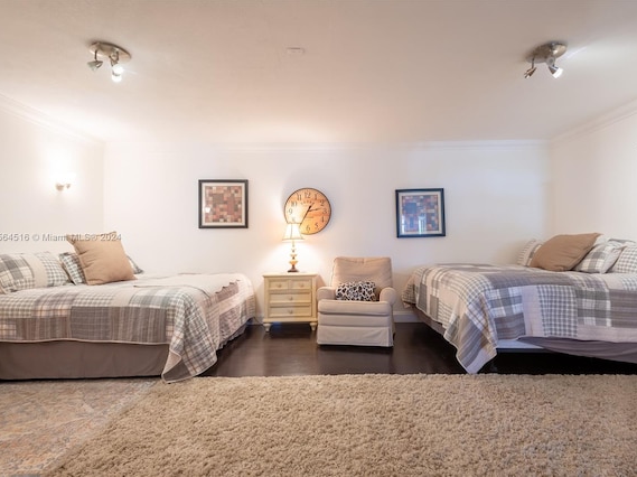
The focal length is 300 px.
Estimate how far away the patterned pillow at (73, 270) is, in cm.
274.9
